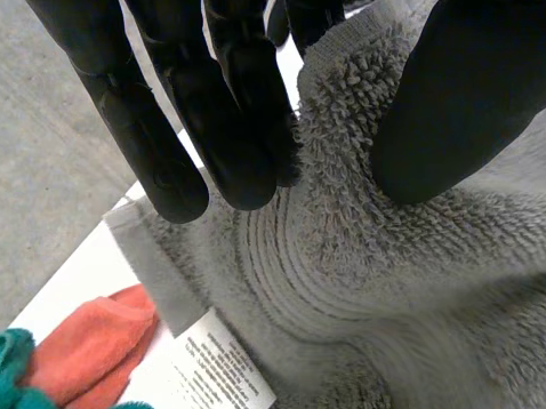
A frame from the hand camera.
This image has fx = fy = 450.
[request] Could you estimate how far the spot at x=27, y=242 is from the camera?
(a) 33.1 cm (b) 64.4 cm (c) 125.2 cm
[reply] (b)
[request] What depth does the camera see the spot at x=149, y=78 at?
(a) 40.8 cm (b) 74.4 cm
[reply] (b)
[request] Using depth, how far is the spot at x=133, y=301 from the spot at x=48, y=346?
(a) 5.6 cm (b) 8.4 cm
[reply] (b)
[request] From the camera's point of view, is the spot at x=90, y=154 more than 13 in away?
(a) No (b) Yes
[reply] (b)
